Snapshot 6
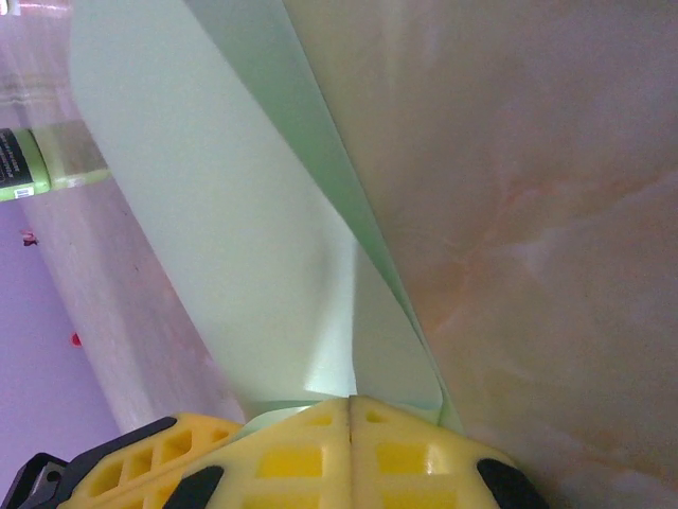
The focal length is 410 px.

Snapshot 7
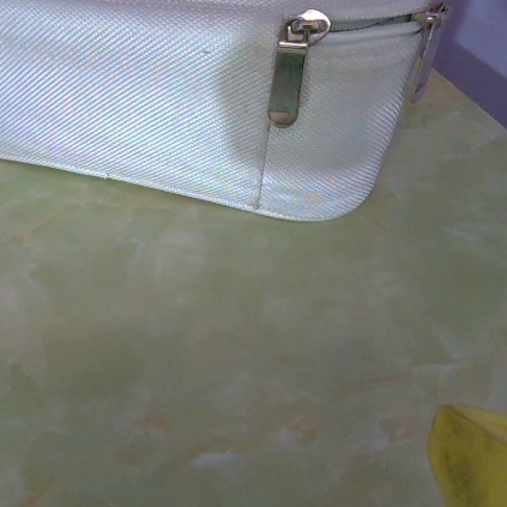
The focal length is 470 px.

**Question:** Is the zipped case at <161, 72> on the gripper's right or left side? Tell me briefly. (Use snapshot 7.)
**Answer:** Left!

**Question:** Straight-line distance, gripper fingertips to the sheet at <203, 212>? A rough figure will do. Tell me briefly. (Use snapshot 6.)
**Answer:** It's 3 inches.

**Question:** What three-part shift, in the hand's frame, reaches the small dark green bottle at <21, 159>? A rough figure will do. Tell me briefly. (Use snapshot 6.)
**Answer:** 9 inches left, 0 inches up and 9 inches forward, relative to the hand.

